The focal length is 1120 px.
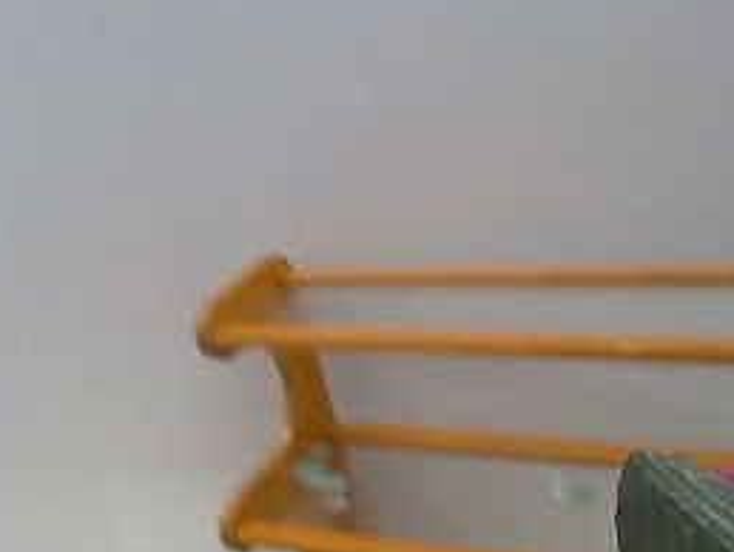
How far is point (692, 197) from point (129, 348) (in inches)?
17.33

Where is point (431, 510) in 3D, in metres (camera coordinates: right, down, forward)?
(0.044, 0.160, 0.759)

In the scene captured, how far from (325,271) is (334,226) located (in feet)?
0.116

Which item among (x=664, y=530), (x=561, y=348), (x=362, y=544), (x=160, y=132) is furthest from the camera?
(x=160, y=132)

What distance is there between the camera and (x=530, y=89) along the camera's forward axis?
2.394 ft

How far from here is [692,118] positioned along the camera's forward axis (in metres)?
0.719

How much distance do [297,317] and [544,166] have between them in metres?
0.208

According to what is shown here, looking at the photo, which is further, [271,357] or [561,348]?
[271,357]

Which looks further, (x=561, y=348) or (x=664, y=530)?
(x=561, y=348)

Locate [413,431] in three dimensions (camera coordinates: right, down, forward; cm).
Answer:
(3.5, 11.6, 82.9)

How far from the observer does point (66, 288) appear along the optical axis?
2.858 feet

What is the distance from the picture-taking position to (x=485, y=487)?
76.4cm

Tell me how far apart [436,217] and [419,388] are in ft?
0.474

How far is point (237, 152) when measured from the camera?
78.9cm

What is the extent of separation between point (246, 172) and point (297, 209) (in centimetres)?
4.4

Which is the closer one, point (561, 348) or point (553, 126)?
point (561, 348)

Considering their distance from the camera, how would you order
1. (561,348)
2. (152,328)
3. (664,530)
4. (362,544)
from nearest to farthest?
(664,530), (561,348), (362,544), (152,328)

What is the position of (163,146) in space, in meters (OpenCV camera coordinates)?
(-0.145, -0.091, 0.799)

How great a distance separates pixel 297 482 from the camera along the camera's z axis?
811 millimetres

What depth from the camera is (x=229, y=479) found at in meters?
0.923

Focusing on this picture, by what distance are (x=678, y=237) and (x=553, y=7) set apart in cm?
17.6

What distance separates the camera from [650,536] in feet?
0.444

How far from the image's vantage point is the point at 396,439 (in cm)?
82.6
